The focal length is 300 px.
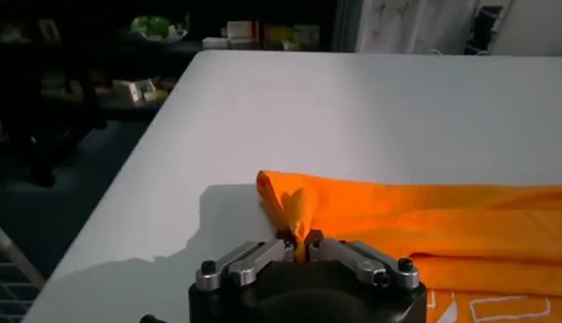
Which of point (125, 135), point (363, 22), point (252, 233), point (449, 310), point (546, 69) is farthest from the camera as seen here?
point (125, 135)

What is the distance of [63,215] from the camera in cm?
125.2

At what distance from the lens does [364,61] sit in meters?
0.57

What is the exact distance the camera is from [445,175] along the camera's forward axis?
31.9cm

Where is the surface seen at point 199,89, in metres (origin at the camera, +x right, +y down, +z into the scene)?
(-0.127, -0.113, 0.466)

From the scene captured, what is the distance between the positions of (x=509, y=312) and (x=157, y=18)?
1769mm

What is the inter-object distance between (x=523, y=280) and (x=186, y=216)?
26.9 cm

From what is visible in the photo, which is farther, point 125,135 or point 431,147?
point 125,135

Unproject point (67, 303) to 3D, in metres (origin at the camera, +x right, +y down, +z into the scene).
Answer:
(-0.148, 0.099, 0.204)

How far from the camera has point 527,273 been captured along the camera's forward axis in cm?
21.8

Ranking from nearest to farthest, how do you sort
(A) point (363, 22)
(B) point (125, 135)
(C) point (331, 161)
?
(C) point (331, 161) → (A) point (363, 22) → (B) point (125, 135)

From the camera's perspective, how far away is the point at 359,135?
0.38 meters

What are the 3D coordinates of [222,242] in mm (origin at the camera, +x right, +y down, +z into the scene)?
(-49, 67, 247)

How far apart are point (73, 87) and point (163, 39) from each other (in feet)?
2.45

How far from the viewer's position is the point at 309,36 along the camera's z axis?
166.3cm

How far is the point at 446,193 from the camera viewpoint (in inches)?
11.20

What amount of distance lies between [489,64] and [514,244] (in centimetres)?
47.4

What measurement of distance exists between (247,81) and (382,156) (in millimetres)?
258

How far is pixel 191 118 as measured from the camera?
39.8 cm

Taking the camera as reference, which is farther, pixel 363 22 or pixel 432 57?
pixel 363 22

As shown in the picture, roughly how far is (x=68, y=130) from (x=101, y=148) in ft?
0.76

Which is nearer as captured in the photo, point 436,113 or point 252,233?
point 252,233

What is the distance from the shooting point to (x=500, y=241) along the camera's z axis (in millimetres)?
236
